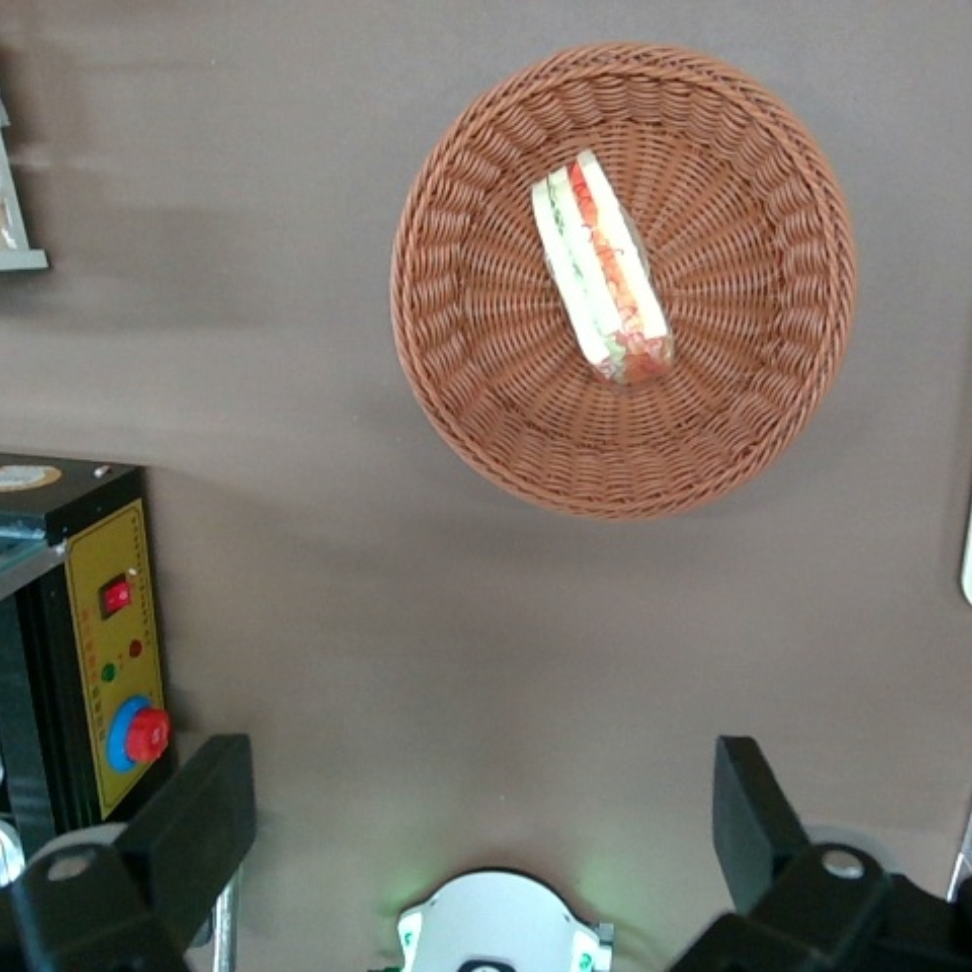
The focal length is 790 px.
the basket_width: 29.0 cm
